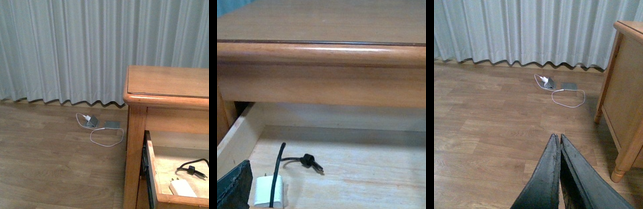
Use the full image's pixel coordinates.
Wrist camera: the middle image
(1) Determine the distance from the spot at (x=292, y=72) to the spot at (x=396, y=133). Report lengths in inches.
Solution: Around 9.6 inches
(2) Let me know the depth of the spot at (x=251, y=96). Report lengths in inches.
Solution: Around 15.2 inches
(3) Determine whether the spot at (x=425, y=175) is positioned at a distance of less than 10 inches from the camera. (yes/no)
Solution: No
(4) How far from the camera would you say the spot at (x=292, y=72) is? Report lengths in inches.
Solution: Around 13.9 inches
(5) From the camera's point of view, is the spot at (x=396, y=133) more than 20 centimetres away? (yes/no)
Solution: Yes
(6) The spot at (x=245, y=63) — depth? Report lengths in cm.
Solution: Around 35.5 centimetres
